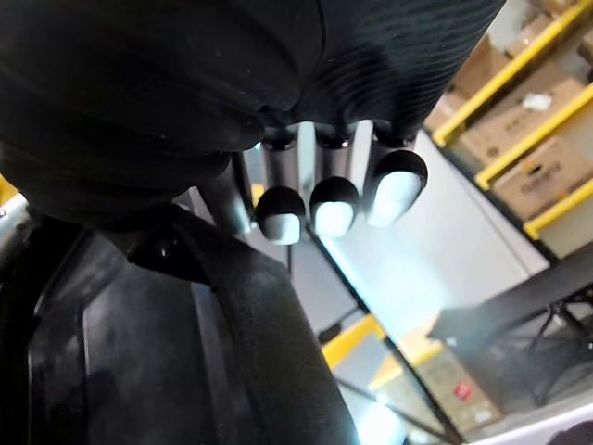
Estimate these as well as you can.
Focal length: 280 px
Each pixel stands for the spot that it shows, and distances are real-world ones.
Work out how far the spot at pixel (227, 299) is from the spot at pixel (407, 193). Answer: 0.076 m
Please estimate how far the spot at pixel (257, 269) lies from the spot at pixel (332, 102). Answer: 0.059 m
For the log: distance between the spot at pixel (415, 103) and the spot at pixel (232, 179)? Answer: 0.069 m
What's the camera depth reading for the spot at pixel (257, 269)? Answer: 0.095 m
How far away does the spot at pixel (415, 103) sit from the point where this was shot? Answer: 0.092 m
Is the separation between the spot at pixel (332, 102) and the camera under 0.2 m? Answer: Yes
